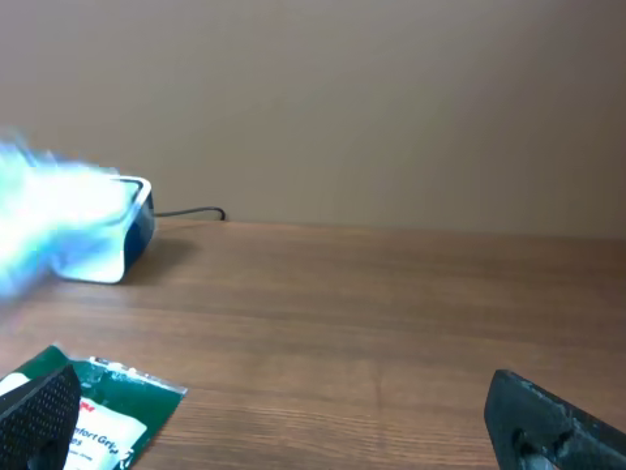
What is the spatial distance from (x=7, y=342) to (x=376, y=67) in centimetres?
50.8

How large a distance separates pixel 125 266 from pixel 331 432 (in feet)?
0.95

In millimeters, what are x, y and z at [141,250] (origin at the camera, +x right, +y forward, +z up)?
(-210, 502, -18)

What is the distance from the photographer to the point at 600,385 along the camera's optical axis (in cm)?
37.2

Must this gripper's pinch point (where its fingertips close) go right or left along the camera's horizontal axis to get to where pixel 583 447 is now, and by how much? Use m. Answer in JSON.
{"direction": "right", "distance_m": 0.049}

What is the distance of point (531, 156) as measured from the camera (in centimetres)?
60.1

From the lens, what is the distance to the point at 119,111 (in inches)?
22.13

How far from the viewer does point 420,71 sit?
0.55m

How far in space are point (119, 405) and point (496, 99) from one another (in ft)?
1.82

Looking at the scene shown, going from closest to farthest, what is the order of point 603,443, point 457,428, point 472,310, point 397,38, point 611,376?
point 603,443, point 457,428, point 611,376, point 472,310, point 397,38

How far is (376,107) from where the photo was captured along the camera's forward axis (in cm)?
56.8

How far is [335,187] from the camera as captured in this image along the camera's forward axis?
0.62m

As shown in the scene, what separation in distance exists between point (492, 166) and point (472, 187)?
0.04 metres

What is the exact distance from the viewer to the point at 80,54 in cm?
52.8

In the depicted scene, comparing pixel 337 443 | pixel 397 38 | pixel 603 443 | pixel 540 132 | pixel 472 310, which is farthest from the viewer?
pixel 540 132

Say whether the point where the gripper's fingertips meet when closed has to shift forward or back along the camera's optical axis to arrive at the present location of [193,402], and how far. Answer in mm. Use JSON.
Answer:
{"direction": "forward", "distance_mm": 223}

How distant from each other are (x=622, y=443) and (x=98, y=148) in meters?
0.65

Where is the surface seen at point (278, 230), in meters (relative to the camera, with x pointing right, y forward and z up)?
(-0.051, 0.611, 0.007)

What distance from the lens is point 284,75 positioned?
0.55m

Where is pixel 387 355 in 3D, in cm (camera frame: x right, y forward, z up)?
(6.6, 38.6, -10.8)

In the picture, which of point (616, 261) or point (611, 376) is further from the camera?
point (616, 261)

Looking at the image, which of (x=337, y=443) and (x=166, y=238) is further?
(x=166, y=238)

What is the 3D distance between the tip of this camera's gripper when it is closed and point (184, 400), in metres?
0.26

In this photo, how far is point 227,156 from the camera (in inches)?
23.36

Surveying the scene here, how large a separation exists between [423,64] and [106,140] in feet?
1.45

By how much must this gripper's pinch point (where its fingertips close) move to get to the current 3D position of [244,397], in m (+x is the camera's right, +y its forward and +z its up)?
(-0.047, 0.233, -0.092)
